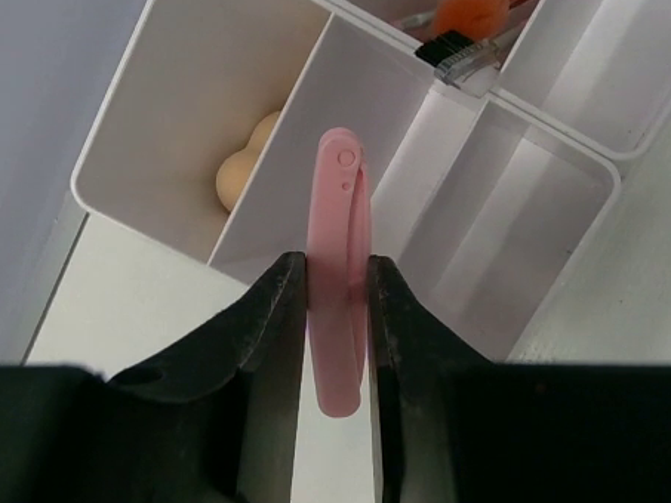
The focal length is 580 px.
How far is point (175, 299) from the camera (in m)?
0.34
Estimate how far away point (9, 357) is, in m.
0.40
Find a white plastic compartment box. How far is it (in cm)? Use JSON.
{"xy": [145, 77], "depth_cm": 19.1}
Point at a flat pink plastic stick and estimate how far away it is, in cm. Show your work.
Position in the image: (339, 184)
Opposite edges: (331, 416), (342, 128)
Apparent size = sqrt((342 - 331)^2 + (416 - 128)^2) = 288 px
Real size: about 7.2 cm
Distance from the camera = focal length * real size / apparent size = 580 * 7.2 / 288 = 14.5 cm
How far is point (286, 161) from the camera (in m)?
0.20
